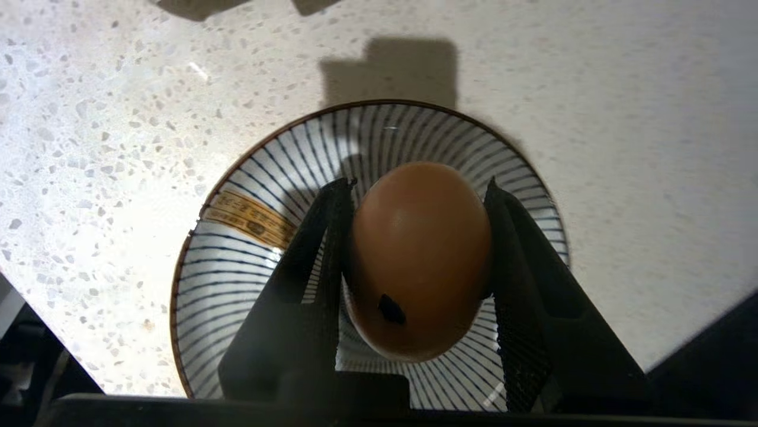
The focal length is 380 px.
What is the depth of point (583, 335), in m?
0.070
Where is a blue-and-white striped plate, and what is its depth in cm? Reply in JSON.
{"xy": [364, 137], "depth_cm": 16.2}
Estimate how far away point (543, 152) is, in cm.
20.8
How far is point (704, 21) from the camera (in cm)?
22.1
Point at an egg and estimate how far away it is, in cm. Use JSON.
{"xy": [417, 274], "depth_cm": 9.4}
